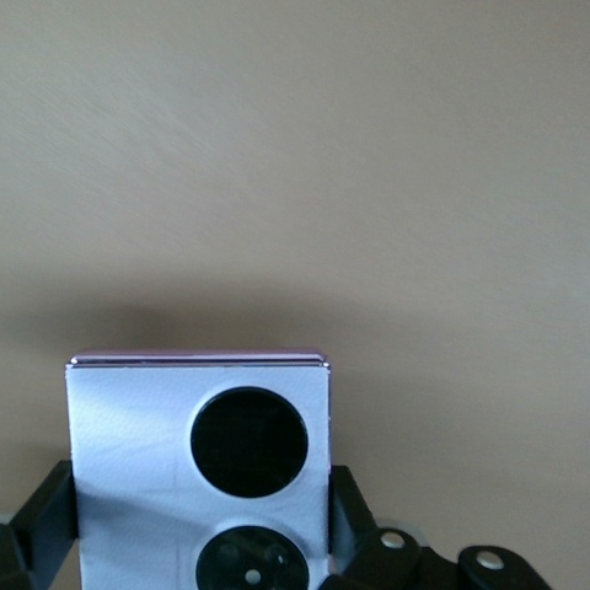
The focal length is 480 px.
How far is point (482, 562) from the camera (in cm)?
9.8
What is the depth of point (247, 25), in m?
0.181
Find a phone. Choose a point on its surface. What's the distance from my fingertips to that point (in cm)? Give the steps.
Where the fingertips would meet: pixel (203, 480), depth: about 16.4 cm
Phone: pixel (200, 448), depth: about 13.3 cm
Ahead = object depth - fingertip depth = 13.3 - 16.4 = -3.1 cm
Right of the fingertips: about 0.1 cm
Down from the fingertips: about -2.1 cm
Distance = sqrt(ahead^2 + right^2 + down^2) = sqrt((-3.1)^2 + 0.1^2 + (-2.1)^2) = 3.7 cm
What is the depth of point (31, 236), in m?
0.185
